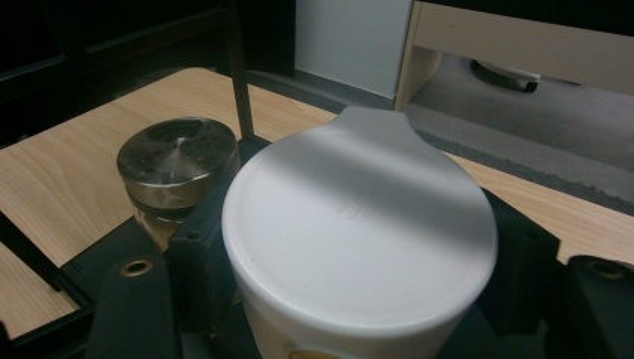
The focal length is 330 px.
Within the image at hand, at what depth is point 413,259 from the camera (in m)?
0.07

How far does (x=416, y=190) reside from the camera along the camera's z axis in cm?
8.3

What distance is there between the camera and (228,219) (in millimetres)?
74

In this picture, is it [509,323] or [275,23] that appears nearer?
[509,323]

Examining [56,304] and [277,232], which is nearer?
[277,232]

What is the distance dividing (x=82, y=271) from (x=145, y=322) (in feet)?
0.73

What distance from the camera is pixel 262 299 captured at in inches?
2.43

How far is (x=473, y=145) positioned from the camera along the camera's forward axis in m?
1.48

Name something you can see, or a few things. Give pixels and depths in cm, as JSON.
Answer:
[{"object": "shiny round metal lid", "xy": [178, 154], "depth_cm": 14.5}]

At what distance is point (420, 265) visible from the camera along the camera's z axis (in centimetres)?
6.6

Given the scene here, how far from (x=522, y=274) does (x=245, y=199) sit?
0.211ft

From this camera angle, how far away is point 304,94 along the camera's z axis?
1737 mm

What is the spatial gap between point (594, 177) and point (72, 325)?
1.75m

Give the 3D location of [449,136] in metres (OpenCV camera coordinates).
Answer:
(0.626, -0.203, 1.535)

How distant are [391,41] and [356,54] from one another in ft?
0.61

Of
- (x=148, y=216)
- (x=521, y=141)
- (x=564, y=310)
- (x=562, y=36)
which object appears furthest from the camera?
(x=521, y=141)

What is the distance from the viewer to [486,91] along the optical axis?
1.87 metres

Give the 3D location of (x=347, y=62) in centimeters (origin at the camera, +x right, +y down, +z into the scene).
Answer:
(15.6, -59.4, 163.9)
